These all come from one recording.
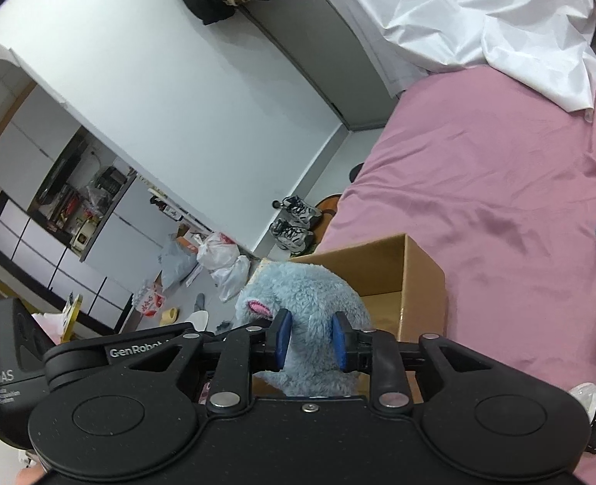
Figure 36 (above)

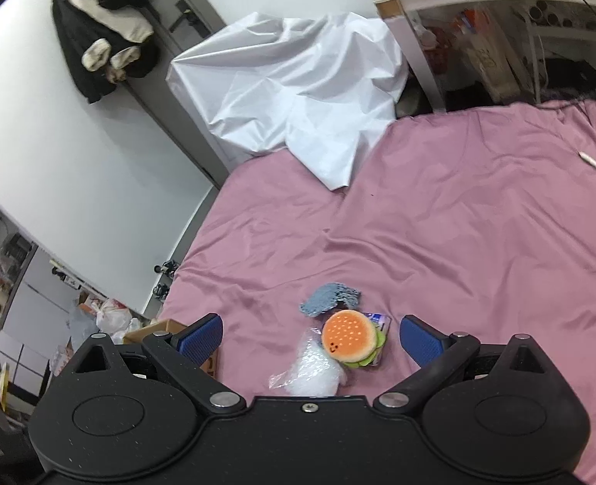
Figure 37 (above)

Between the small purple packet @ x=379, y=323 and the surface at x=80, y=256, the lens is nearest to the small purple packet @ x=379, y=323.
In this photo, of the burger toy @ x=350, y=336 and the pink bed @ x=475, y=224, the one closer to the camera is the burger toy.
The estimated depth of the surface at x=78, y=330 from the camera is 154 centimeters.
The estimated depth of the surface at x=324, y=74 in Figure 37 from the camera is 58 centimeters.
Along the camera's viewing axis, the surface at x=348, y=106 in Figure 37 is 57 centimeters out.
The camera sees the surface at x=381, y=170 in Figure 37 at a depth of 41 centimeters.
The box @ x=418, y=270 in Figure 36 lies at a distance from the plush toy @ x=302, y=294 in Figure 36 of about 11 centimeters.
